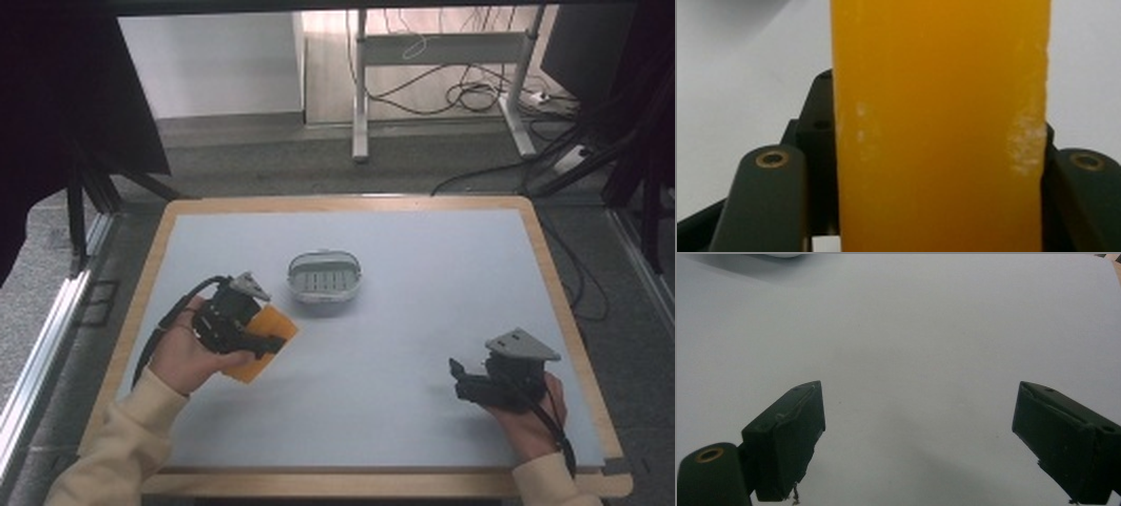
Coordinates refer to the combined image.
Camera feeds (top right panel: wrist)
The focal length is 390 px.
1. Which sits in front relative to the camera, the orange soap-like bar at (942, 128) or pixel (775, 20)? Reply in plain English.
Of the two, the orange soap-like bar at (942, 128) and pixel (775, 20), the one nearest the camera is the orange soap-like bar at (942, 128).
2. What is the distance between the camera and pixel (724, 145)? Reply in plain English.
In camera coordinates, pixel (724, 145) has a depth of 8.0 inches.
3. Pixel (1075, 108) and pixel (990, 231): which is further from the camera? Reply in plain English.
Of the two, pixel (1075, 108) and pixel (990, 231), the farther is pixel (1075, 108).
